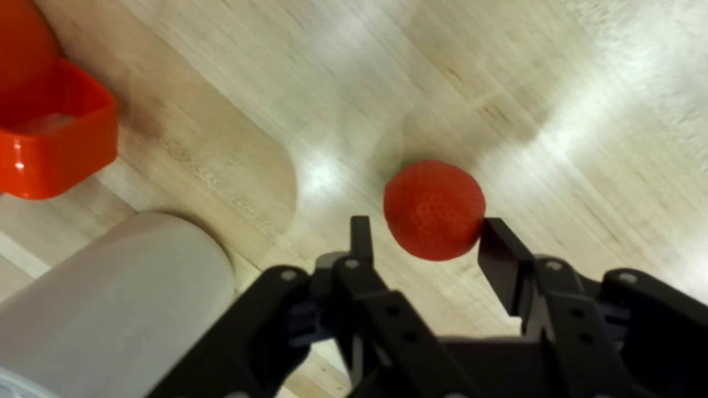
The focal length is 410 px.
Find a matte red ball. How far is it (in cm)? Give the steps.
Position in the image: (433, 197)
Opposite edges: (384, 200), (482, 221)
Size in pixels = sqrt((482 - 384)^2 + (221 - 200)^2) = 100 px
Real size ≈ 4.1 cm
Depth = focal length * real size / size in pixels = 410 * 4.1 / 100 = 16.8 cm
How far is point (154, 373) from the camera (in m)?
0.176
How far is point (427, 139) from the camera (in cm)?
18.9
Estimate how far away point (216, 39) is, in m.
0.186
